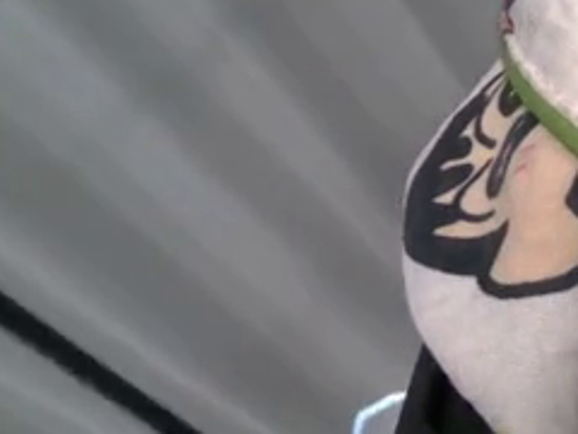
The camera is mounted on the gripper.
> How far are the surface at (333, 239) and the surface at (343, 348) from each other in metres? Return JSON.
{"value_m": 0.24}
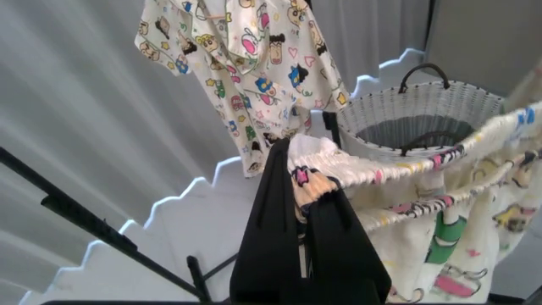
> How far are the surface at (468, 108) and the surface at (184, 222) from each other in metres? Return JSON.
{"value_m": 1.26}
